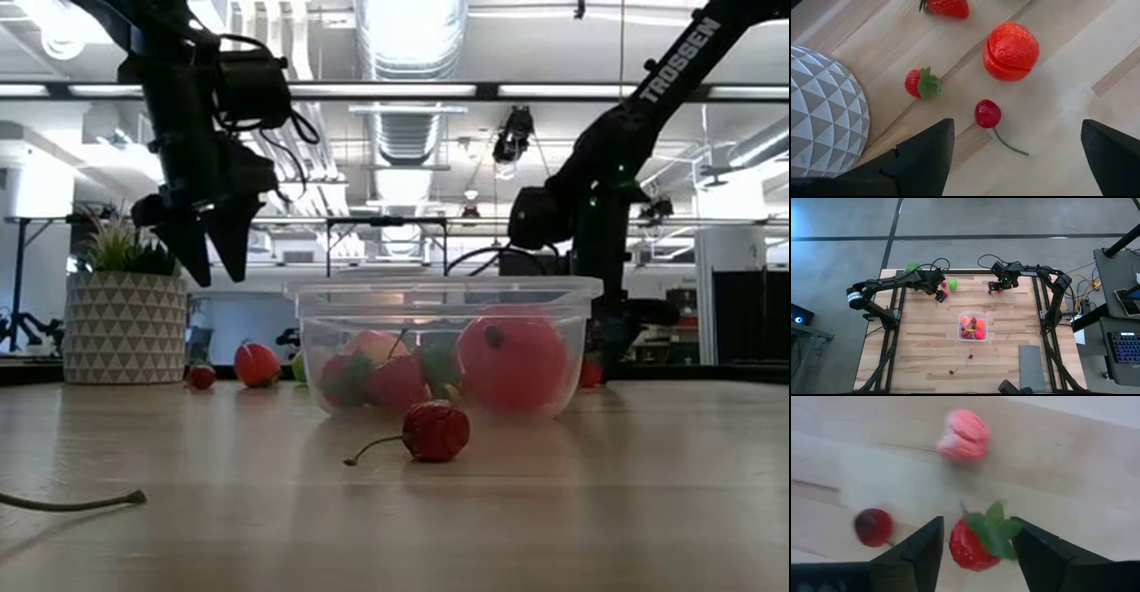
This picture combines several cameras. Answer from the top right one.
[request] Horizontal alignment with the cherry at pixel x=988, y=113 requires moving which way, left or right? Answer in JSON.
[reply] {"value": "left"}
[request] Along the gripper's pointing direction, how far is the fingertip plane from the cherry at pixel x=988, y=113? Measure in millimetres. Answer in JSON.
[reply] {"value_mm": 79}
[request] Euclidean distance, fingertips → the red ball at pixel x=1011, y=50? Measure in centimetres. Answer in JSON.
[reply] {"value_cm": 7.7}
